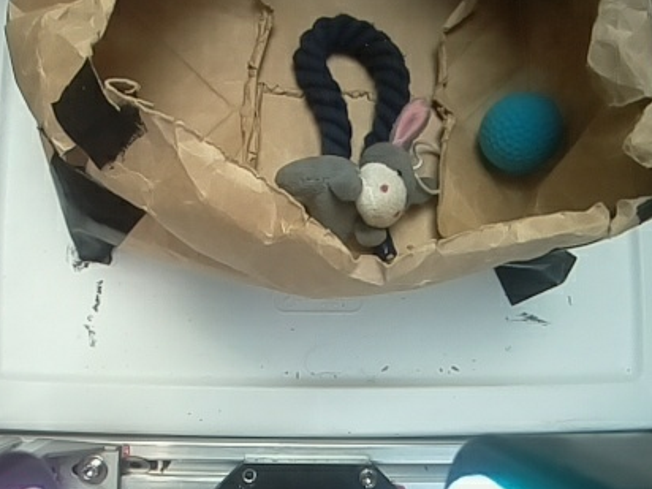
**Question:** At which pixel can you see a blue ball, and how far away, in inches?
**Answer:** (521, 130), 11.1 inches

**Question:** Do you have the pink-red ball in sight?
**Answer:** No

